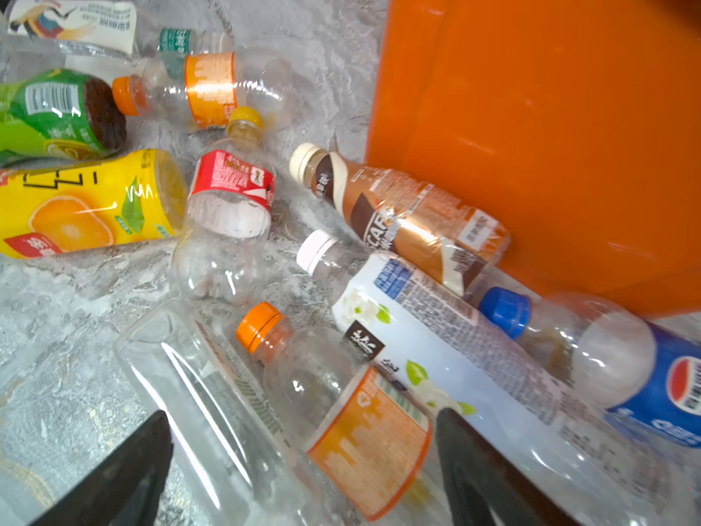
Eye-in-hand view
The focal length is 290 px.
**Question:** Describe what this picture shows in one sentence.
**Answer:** Assorted plastic drink bottles, some clear and some with colourful labels, lie on a grey marbled surface beside a large orange object, with dark gripper fingers at the bottom edge.

**Question:** Need to know how much deeper the spot at pixel (x=248, y=118) is than the spot at pixel (x=629, y=384). (in cm)
**Answer:** approx. 4.3 centimeters

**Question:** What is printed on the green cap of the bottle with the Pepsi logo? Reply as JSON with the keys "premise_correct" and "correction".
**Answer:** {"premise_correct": false, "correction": "The cap of the bottle with the Pepsi logo is blue, not green."}

**Question:** hey which is further back, the spot at pixel (x=279, y=76) or the orange-labelled bottle at (x=366, y=442)
**Answer:** the spot at pixel (x=279, y=76)

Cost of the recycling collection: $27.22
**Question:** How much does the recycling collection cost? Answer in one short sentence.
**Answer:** The recycling collection costs $27.22.

**Question:** whether the spot at pixel (x=469, y=340) is farther from the viewer than the spot at pixel (x=257, y=94)
Yes or no?
**Answer:** no

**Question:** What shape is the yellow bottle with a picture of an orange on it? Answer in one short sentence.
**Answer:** It is roughly cylindrical.

